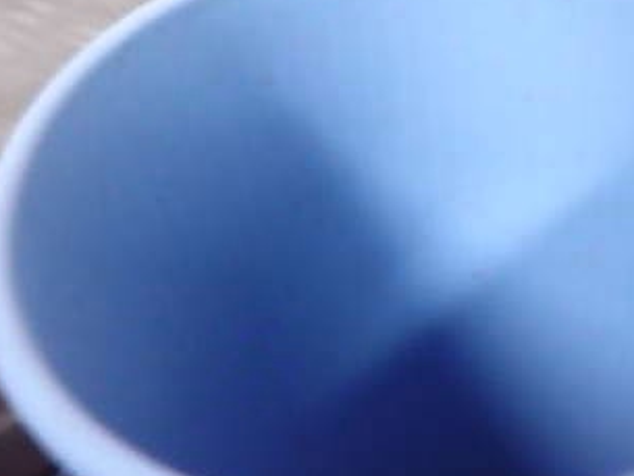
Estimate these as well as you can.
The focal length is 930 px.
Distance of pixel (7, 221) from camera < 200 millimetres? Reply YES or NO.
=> YES.
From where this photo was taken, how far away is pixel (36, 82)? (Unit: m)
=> 0.415 metres.
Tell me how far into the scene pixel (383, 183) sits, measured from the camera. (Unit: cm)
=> 12.9 centimetres.
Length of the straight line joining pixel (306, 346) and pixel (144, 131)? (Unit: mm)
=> 43 millimetres.
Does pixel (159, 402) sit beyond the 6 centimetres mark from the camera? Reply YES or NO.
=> YES.
